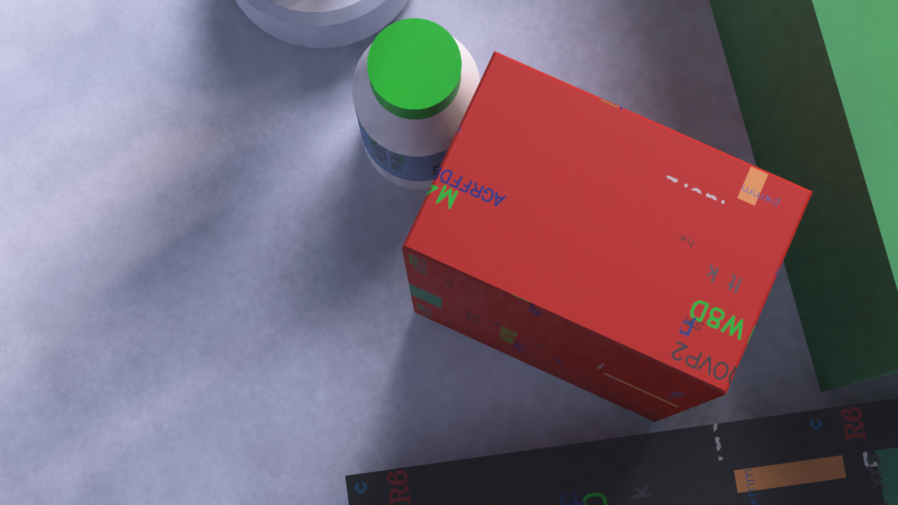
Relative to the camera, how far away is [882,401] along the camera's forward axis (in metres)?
0.541

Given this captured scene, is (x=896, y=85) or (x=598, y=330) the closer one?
(x=598, y=330)

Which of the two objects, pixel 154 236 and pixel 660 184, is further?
pixel 154 236

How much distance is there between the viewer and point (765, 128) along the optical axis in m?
0.551

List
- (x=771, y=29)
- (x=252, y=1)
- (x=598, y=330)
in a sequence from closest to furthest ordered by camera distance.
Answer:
(x=598, y=330)
(x=771, y=29)
(x=252, y=1)

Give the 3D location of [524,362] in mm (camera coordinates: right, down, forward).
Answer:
(28, 40, 565)

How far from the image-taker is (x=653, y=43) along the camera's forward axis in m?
0.585

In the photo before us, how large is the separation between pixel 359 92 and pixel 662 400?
0.464 feet

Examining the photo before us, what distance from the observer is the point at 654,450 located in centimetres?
53.9

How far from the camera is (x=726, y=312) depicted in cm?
42.0

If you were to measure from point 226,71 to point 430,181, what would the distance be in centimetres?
9.1

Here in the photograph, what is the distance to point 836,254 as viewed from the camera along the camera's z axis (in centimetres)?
50.2

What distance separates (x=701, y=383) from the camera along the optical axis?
0.418 m

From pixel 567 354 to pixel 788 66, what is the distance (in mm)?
120

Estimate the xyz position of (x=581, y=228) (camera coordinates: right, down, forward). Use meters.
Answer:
(0.037, -0.007, 0.424)

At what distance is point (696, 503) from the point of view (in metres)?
0.536

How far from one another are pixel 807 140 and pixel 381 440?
186mm

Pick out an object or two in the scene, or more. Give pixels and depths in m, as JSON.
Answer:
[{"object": "bottle", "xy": [412, 99], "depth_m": 0.486}]
